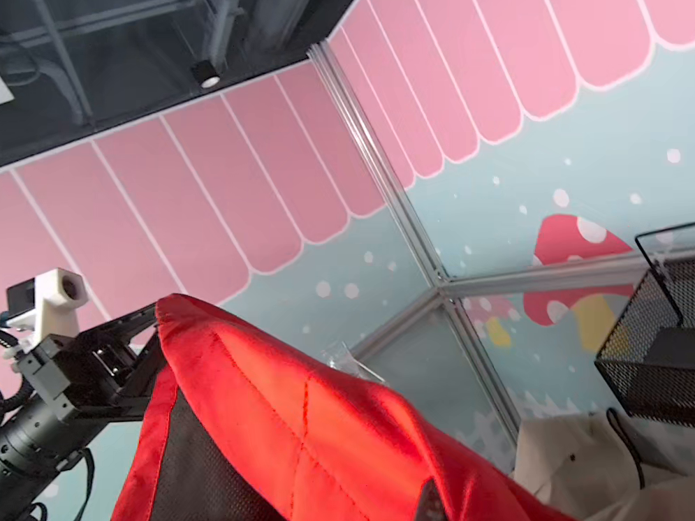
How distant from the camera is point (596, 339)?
0.70 meters

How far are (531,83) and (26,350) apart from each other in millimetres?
598

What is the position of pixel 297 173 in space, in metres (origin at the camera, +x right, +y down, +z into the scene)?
(-0.084, -0.155, 0.931)

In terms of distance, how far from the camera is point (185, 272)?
85.8 cm

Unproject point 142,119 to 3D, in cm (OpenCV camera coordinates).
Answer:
(-31.7, -21.7, 86.2)

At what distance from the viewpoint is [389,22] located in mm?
774

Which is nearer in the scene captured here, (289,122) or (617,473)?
(617,473)

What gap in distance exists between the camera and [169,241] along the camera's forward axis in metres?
0.85

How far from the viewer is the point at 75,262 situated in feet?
2.68

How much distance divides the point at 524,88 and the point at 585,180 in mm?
146

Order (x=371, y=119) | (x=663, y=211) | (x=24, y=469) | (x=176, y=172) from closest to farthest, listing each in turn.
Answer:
(x=24, y=469)
(x=663, y=211)
(x=176, y=172)
(x=371, y=119)

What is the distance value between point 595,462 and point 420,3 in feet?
2.38

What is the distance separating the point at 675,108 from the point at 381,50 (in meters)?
0.52

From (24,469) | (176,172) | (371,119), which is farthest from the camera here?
(371,119)

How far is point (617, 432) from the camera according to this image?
704mm

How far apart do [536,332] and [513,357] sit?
124 mm

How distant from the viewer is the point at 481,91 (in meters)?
0.67

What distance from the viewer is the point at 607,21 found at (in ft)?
1.53

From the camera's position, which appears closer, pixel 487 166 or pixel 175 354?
pixel 175 354

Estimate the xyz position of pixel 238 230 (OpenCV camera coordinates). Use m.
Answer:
(-0.177, -0.050, 0.890)

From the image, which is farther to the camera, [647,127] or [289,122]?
[289,122]

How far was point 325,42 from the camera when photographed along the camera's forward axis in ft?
3.14

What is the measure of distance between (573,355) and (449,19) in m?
0.56
